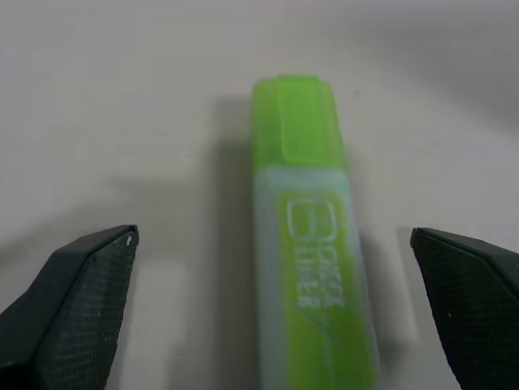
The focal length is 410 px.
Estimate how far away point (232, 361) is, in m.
0.095
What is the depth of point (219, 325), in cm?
9.9
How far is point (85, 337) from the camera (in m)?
0.071
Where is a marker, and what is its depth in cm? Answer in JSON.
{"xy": [311, 268], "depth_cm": 8.6}
